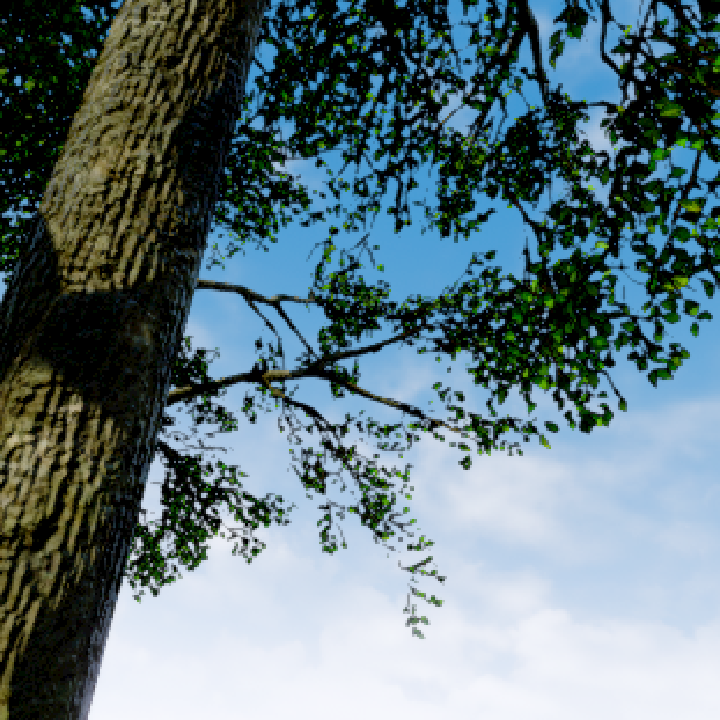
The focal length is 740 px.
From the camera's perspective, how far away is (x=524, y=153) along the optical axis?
908 inches

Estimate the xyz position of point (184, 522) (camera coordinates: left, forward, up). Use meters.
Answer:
(6.93, 27.78, -6.37)

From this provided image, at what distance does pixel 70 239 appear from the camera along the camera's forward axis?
3224 mm

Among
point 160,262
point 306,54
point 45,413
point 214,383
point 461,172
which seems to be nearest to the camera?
point 45,413

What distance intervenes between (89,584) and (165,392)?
0.98 m

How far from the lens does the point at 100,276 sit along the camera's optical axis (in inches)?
126

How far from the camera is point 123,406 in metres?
3.04

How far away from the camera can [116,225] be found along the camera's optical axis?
3.33 meters

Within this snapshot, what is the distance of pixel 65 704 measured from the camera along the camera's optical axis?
8.38 feet

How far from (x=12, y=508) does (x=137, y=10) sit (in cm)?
265

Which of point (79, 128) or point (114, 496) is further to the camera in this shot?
point (79, 128)

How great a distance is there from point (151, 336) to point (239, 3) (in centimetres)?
207

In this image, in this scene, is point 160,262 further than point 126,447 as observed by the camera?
Yes

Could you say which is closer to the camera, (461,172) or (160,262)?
(160,262)

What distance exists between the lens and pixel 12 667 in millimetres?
2450

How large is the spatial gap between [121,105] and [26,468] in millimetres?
1836

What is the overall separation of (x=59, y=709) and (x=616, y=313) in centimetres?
855

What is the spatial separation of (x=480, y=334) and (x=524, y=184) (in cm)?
492

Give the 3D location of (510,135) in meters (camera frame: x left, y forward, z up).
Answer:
(-4.35, 23.58, 6.53)

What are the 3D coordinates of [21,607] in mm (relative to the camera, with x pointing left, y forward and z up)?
(1249, 2541, -913)

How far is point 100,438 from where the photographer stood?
293 cm

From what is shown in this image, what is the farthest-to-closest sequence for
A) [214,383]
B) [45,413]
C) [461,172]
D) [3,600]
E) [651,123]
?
[214,383] > [461,172] > [651,123] > [45,413] > [3,600]

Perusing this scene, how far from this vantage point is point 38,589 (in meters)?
2.59
